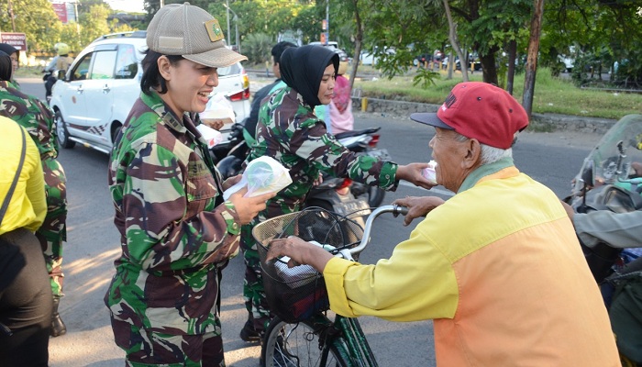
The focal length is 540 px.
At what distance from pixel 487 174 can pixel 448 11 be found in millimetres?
10660

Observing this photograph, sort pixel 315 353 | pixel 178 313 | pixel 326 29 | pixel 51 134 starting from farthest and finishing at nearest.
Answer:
1. pixel 326 29
2. pixel 51 134
3. pixel 315 353
4. pixel 178 313

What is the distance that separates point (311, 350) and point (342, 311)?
106 cm

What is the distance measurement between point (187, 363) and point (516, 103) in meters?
1.59

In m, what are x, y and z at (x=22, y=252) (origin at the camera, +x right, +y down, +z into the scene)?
(-1.37, 0.32, 2.48)

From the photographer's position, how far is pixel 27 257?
8.21 ft

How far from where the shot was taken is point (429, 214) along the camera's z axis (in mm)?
1606

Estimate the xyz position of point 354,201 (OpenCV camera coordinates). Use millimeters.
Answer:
(296, 158, 4781)

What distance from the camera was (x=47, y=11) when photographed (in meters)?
39.8

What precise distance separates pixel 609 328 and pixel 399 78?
948 inches

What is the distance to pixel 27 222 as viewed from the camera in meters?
2.47

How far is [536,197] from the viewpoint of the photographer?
1607 millimetres

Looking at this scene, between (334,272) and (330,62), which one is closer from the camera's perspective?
(334,272)

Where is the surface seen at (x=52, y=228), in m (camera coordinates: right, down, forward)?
(-1.86, 0.31, 3.76)

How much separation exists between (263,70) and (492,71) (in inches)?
972

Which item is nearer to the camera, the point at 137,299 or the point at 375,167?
the point at 137,299

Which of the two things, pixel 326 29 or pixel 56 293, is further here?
pixel 326 29

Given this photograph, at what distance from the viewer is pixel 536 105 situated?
13.6m

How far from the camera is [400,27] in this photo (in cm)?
1303

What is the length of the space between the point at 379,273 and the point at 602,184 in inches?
69.4

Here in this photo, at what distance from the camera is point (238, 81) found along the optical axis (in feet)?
29.9

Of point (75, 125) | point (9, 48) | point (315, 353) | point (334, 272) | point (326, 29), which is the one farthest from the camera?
point (326, 29)

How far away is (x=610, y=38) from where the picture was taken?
40.6ft
